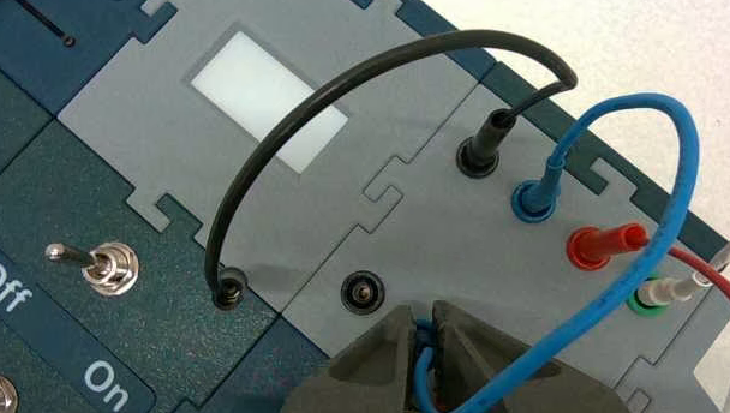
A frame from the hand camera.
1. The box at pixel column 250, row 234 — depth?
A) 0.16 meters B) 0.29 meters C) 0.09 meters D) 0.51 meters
A
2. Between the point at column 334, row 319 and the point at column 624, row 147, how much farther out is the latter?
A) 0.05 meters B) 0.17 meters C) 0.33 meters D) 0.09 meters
D
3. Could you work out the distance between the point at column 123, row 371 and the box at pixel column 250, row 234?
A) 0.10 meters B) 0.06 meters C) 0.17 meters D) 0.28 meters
B
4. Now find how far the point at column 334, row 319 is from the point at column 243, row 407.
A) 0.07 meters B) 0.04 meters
B
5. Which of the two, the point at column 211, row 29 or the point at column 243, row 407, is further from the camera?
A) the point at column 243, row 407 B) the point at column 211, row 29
B
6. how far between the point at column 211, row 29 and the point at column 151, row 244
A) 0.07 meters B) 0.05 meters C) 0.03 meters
A
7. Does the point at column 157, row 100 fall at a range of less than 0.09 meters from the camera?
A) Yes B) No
B
